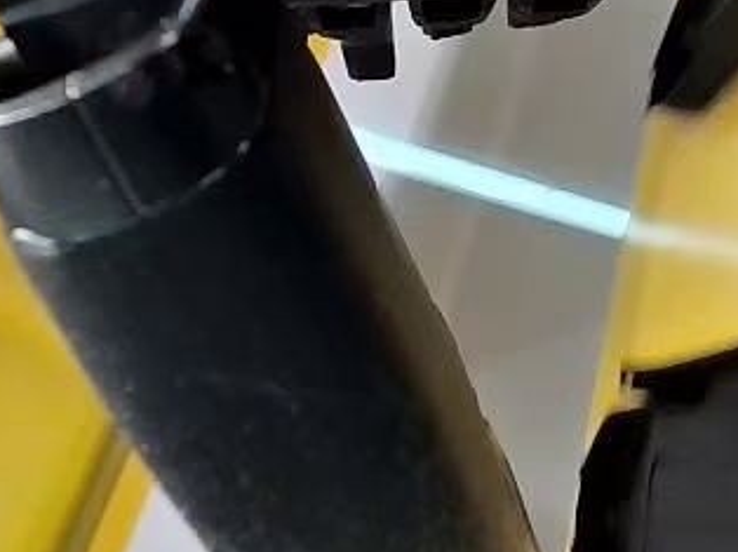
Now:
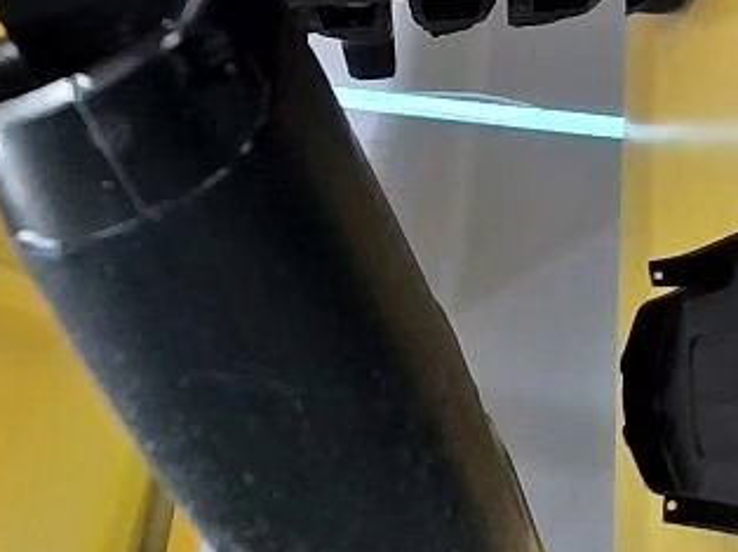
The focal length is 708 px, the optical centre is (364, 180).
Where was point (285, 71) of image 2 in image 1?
on the gripper
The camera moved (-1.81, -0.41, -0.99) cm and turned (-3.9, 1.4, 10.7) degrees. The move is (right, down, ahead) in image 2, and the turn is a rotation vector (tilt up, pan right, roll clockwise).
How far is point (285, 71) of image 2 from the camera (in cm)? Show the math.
In image 1: it moves with the camera, so can't triangulate
Depth ≈ 6.6 cm
